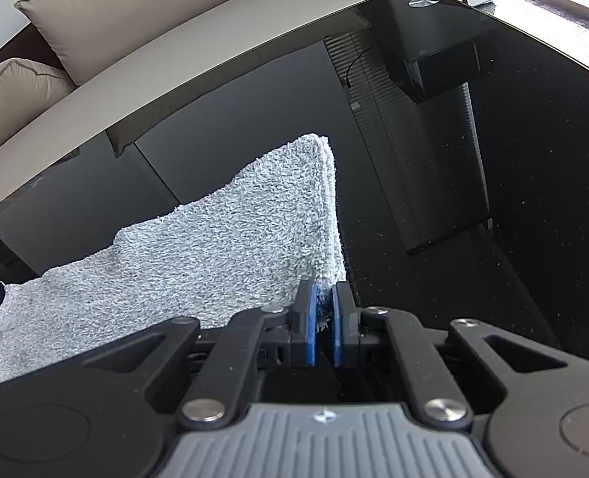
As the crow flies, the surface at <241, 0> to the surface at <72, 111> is 0.507 m.
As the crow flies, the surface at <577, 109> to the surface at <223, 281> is 0.220 m.
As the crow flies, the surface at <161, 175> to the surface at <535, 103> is 0.295 m.
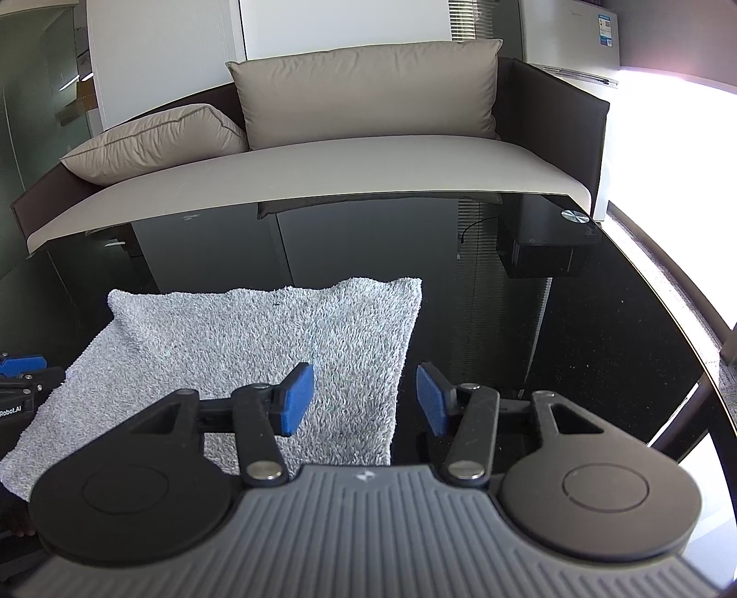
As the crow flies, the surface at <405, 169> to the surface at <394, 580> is 0.722 m.
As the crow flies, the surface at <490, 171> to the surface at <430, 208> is 0.336 m.
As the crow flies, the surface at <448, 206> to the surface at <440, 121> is 0.761 m.
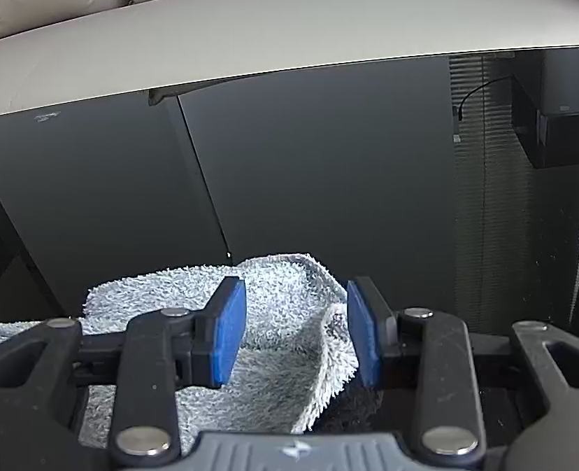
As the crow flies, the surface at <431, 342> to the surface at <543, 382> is 0.021 m.
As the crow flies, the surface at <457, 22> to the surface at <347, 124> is 0.363 m.
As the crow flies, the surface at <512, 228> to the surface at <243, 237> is 0.150 m.
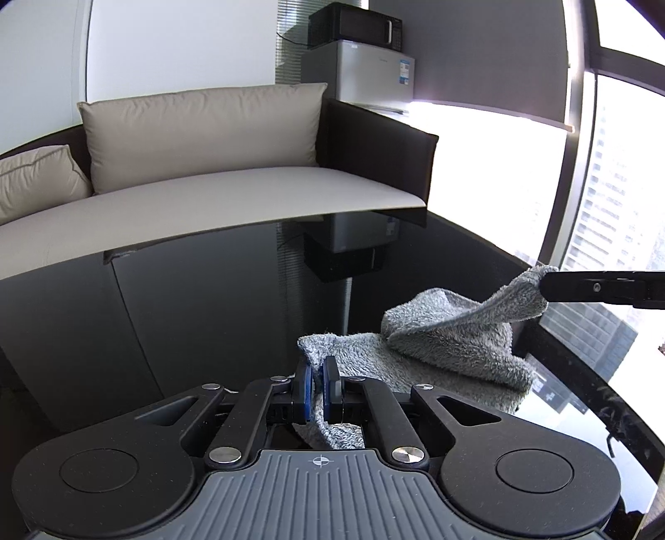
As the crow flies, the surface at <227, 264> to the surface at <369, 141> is 0.875 m.
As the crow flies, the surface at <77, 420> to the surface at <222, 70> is 1.459 m.
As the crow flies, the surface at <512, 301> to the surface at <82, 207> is 1.057 m.
